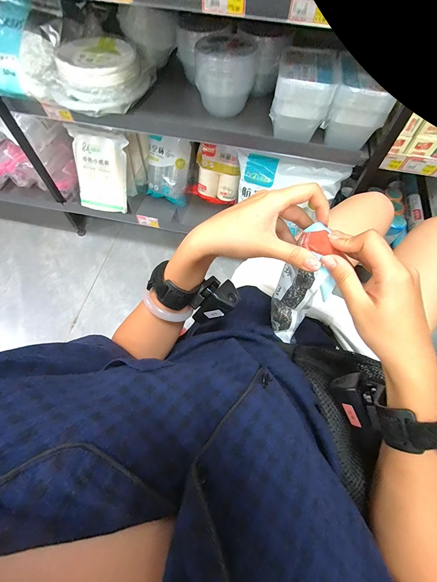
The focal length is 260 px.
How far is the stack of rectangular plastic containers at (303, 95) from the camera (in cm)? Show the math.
Opposite edges: (313, 48), (294, 141)
Real size ≈ 21.1 cm
Size in pixels = √((313 − 294)² + (141 − 48)²) = 95 px
Distance from the camera = focal length × real size ÷ size in pixels = 260 × 21.1 ÷ 95 = 57.7 cm
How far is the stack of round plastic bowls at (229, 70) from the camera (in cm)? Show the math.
Opposite edges: (225, 34), (225, 118)
Real size ≈ 20.0 cm
Size in pixels = 118 − 34 = 84 px
Distance from the camera = focal length × real size ÷ size in pixels = 260 × 20.0 ÷ 84 = 61.9 cm
